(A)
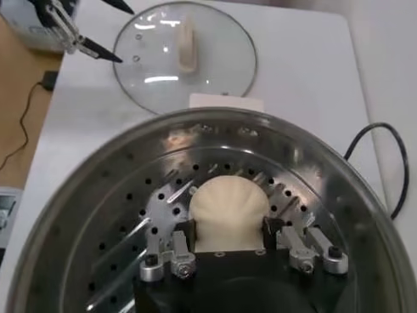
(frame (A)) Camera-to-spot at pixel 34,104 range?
around 134.0 cm
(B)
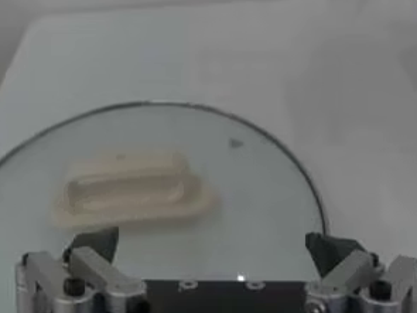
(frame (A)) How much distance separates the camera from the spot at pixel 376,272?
around 22.8 cm
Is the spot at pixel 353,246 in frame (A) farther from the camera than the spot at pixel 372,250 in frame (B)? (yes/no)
no
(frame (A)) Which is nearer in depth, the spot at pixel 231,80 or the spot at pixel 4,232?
the spot at pixel 231,80
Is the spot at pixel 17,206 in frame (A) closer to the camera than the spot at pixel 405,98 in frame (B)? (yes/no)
no
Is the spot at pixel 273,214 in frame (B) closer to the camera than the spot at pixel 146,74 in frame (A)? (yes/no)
yes
